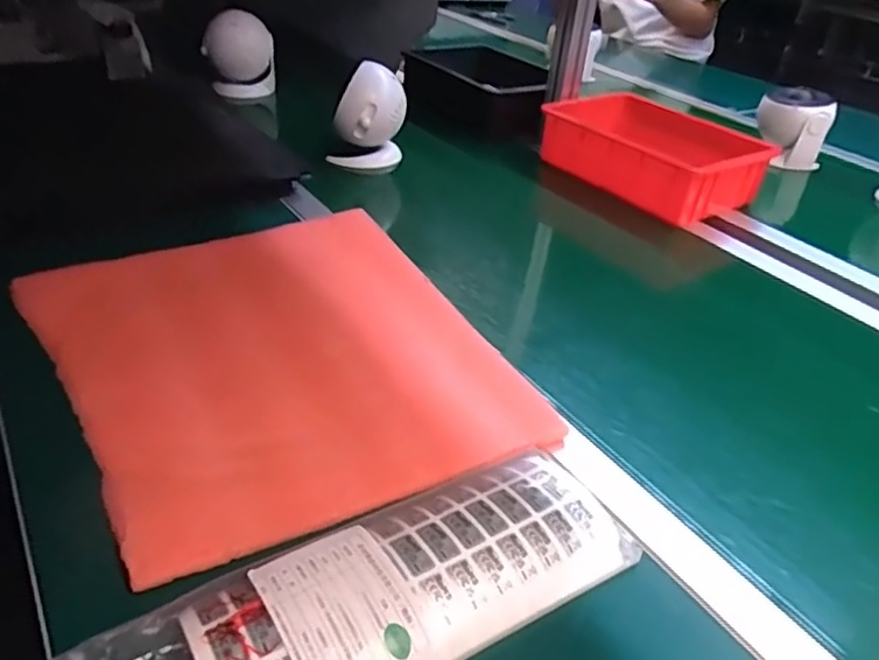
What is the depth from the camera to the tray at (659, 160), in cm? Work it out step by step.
Edge pixels: (542, 113), (758, 191)
Actual size across the view ≈ 34.2 cm
Size in pixels = √((758 - 542)² + (191 - 113)²) = 230 px
Focal length ≈ 670 px
Distance from the camera = focal length · actual size / size in pixels = 670 · 34.2 / 230 = 99.6 cm
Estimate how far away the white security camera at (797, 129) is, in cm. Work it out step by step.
Edge pixels: (797, 87), (797, 171)
Actual size across the view ≈ 14.3 cm
Size in pixels = 171 - 87 = 84 px
Distance from the camera = focal length · actual size / size in pixels = 670 · 14.3 / 84 = 114.1 cm
